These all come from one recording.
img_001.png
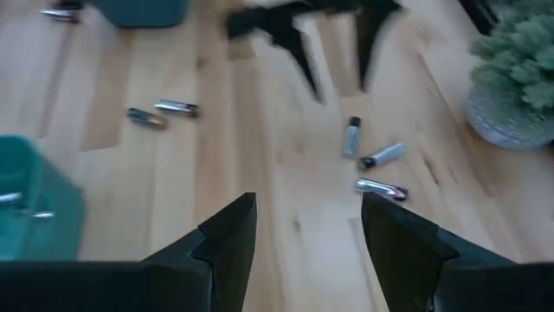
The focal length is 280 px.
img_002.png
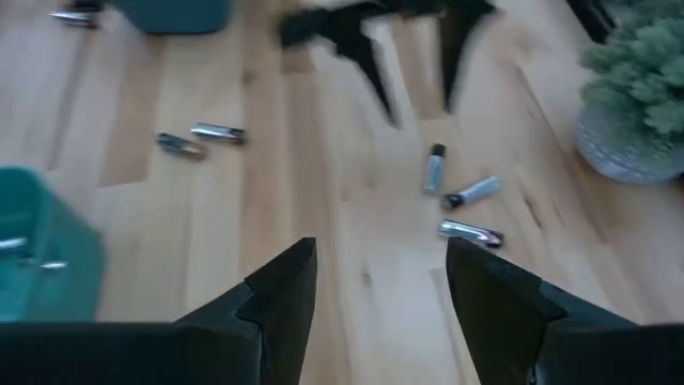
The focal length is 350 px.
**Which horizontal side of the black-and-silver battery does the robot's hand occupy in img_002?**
Right

